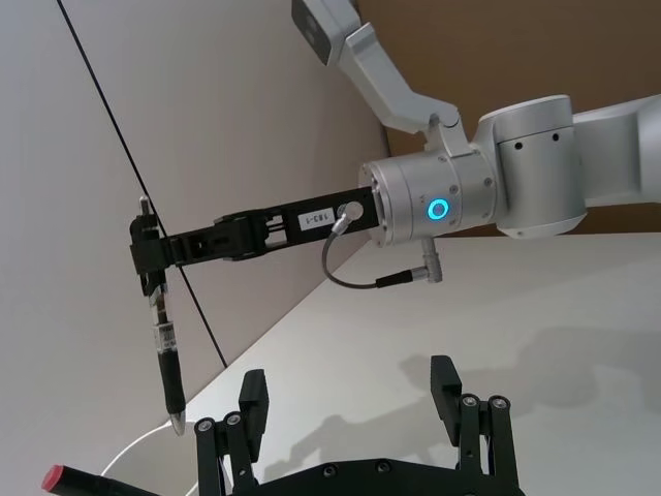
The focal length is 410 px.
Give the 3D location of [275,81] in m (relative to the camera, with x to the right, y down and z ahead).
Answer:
(-0.093, -0.287, 0.690)

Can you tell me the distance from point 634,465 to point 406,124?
11.53 inches

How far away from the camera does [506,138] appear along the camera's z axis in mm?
252

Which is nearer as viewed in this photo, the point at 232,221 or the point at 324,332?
the point at 232,221

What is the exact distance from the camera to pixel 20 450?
41.4 cm

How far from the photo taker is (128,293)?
19.65 inches

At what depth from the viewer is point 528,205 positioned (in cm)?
25.5

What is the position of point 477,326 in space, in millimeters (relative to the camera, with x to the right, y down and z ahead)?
(180, 93, 493)

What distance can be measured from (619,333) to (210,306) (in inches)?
19.92

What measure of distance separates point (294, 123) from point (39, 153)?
16.14 inches

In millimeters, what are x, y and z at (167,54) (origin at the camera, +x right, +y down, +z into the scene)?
(-215, -260, 535)

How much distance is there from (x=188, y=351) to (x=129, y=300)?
0.115m

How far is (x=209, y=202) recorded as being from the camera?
59.0 cm

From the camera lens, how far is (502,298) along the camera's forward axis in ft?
1.740

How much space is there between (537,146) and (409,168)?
7.9cm

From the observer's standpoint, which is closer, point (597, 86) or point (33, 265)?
point (33, 265)

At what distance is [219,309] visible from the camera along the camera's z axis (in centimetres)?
60.6

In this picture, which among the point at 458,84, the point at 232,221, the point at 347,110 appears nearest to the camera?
the point at 232,221

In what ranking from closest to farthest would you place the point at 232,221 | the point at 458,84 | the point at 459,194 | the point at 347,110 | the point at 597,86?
the point at 232,221 → the point at 459,194 → the point at 597,86 → the point at 458,84 → the point at 347,110

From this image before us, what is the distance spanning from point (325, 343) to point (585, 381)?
0.305 m

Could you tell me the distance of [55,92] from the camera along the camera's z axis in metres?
0.432

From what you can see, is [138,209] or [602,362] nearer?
[602,362]

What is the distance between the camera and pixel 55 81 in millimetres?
432
